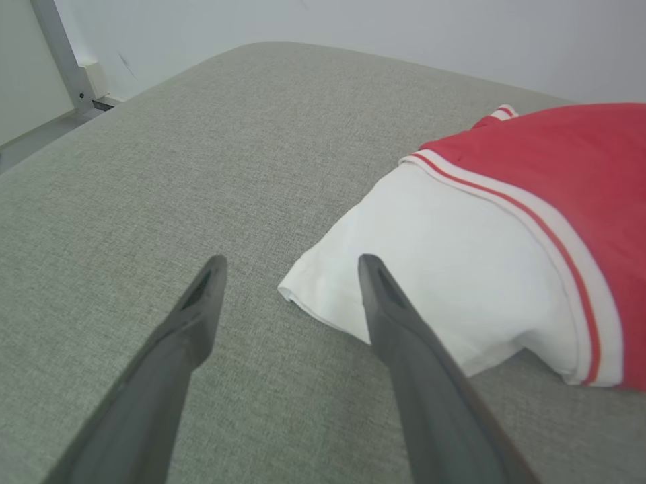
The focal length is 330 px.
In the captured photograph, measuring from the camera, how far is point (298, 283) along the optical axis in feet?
0.50

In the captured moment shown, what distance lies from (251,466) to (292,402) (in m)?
0.03

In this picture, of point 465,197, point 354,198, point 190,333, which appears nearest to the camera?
point 190,333

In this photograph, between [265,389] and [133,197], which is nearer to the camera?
[265,389]

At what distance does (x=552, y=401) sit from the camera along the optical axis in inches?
5.34

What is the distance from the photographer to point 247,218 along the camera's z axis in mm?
182

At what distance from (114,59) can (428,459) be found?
972 millimetres

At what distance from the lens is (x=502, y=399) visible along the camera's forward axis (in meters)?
0.14

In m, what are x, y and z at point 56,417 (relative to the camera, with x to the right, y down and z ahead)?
(-0.112, 0.075, 0.121)

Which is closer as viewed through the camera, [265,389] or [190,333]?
[190,333]

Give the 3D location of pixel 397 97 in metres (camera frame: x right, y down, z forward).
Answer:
(0.063, -0.124, 0.291)

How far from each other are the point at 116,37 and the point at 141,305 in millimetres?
831

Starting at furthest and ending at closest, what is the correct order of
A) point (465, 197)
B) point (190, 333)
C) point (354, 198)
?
1. point (354, 198)
2. point (465, 197)
3. point (190, 333)

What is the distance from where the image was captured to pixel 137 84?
2.499 ft

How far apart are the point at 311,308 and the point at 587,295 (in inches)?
4.30

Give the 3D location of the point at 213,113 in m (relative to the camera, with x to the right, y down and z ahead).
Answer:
(-0.087, -0.103, 0.258)

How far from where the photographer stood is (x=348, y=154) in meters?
0.23

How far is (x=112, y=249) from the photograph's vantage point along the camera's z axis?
6.48 inches

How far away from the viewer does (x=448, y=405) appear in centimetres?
6.3

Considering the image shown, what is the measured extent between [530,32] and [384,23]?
0.21 metres

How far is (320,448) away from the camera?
4.80 inches

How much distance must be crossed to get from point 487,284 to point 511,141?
10.7 cm

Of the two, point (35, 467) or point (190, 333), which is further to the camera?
point (35, 467)
